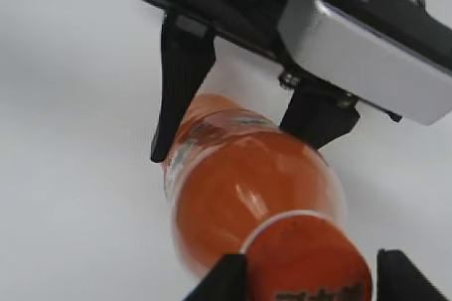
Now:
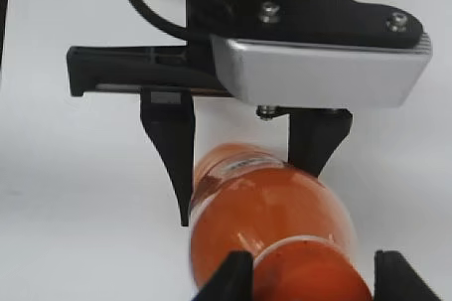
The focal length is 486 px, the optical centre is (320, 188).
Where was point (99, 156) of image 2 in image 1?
[82, 59]
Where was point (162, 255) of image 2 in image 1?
[109, 183]
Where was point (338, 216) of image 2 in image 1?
[341, 205]
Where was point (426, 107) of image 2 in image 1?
[412, 136]
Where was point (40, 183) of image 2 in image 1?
[8, 61]
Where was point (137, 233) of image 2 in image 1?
[92, 151]
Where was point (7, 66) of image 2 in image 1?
out of view
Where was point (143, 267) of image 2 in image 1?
[85, 187]
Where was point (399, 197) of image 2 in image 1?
[358, 209]
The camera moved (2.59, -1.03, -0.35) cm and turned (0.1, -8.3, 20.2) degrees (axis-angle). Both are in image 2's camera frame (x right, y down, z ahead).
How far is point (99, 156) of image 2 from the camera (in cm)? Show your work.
In image 1: (82, 59)
Lens distortion: small
Corrected for the turn = (82, 59) rotated by (-0.1, 8.3, -20.2) degrees = (136, 141)
Parallax in x = 136 - 99 = 37 px
Pixels from centre = 136 - 320 = -184 px
Depth = (focal length × move right - pixels from centre × move ahead) / parallax = (486 × 2.59 - (-184) × (-0.35)) / 37 = (1258.74 - 64.4) / 37 = 1194.34 / 37 = 32.3 cm
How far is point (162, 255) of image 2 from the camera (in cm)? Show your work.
In image 1: (109, 183)
Lens distortion: small
Corrected for the turn = (109, 183) rotated by (-0.1, 8.3, -20.2) degrees = (198, 242)
Parallax in x = 198 - 162 = 36 px
Pixels from centre = 198 - 320 = -122 px
Depth = (focal length × move right - pixels from centre × move ahead) / parallax = (486 × 2.59 - (-122) × (-0.35)) / 36 = (1258.74 - 42.7) / 36 = 1216.04 / 36 = 33.8 cm
